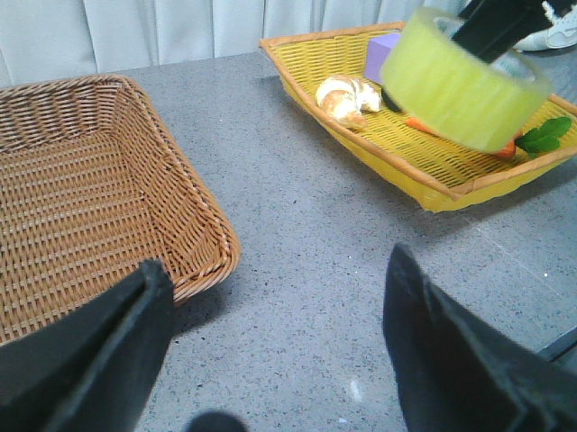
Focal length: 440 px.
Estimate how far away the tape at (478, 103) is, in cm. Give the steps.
True size ≈ 10.1 cm
Edge pixels: (396, 45), (525, 121)
Apparent size = √((525 - 396)² + (121 - 45)²) = 150 px
Depth = focal length × true size / apparent size = 440 × 10.1 / 150 = 29.6 cm
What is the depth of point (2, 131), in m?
0.480
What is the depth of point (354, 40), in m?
0.685
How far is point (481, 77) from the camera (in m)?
0.274
